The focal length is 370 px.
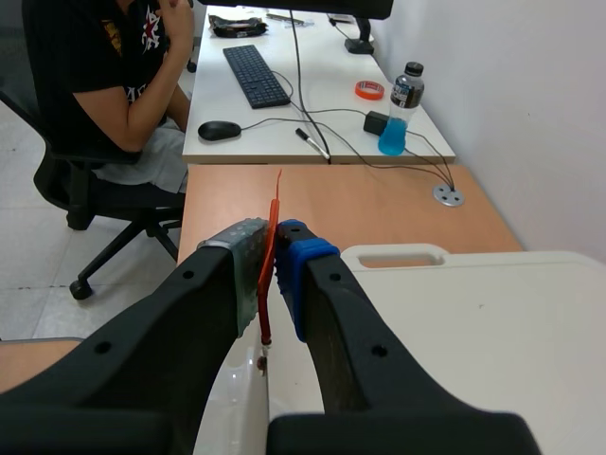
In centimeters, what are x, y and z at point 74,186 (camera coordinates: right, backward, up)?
(-65.3, -102.2, 10.9)

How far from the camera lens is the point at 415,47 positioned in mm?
1202

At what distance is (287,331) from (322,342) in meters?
0.281

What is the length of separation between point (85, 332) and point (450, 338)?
4.205 ft

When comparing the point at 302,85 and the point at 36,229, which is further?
the point at 36,229

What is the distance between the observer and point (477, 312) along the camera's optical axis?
0.390 meters

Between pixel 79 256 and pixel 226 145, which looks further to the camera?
pixel 79 256

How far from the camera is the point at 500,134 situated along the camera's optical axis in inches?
32.65

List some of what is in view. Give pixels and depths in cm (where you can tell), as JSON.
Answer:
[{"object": "thin orange handle", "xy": [275, 213]}, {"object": "bottle", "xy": [399, 120], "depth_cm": 90.6}, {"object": "keyboard", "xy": [256, 73], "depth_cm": 115.5}, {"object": "person", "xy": [114, 85], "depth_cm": 83.5}]

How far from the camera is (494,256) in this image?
1.460 feet

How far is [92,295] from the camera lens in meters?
1.343

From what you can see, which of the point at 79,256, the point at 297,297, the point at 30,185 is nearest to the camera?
the point at 297,297

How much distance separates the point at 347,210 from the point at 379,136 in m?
0.309

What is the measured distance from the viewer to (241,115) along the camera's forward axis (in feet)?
3.299

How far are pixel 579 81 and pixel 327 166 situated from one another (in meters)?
0.513

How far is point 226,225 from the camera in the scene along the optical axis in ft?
2.424

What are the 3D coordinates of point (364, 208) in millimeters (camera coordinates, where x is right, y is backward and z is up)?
(121, -812, 38)

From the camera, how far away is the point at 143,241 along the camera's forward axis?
1.541 meters
